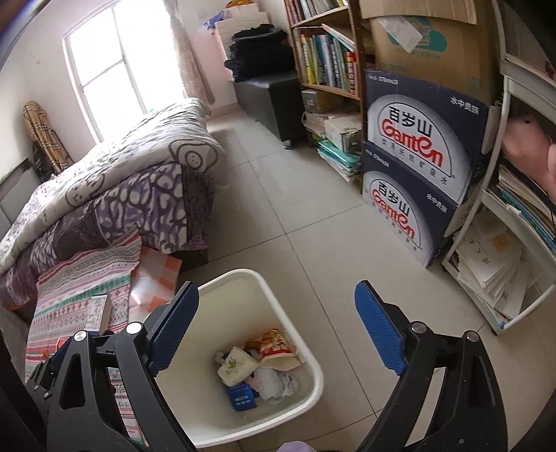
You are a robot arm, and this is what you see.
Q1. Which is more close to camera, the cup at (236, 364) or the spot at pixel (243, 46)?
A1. the cup at (236, 364)

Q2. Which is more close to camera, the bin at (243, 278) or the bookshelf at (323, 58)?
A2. the bin

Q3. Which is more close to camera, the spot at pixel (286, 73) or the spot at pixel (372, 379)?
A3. the spot at pixel (372, 379)

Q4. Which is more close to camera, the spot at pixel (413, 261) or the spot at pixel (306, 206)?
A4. the spot at pixel (413, 261)

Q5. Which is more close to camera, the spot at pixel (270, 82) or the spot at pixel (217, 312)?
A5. the spot at pixel (217, 312)

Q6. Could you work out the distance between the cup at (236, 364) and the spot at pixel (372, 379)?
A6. About 30.7 centimeters, straight-line.

